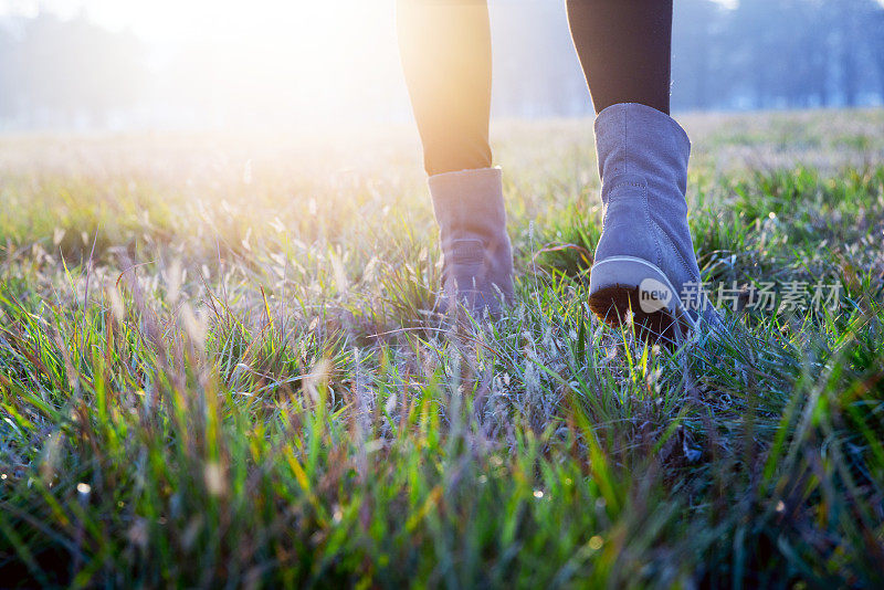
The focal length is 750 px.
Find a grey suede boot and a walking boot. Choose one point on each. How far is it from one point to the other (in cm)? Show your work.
Grey suede boot: pixel (646, 227), depth: about 70.4 cm
Walking boot: pixel (473, 241), depth: about 84.1 cm
Offset across the image: about 15.7 cm
Depth offset = 84.1 - 70.4 = 13.7 cm
Straight-line distance = sqrt(offset across the image^2 + depth offset^2) = sqrt(15.7^2 + 13.7^2) = 20.8 cm
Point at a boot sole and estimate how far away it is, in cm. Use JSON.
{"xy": [638, 298], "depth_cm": 66.4}
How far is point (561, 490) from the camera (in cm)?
47.8
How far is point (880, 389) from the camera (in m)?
0.525
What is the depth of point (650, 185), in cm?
72.9
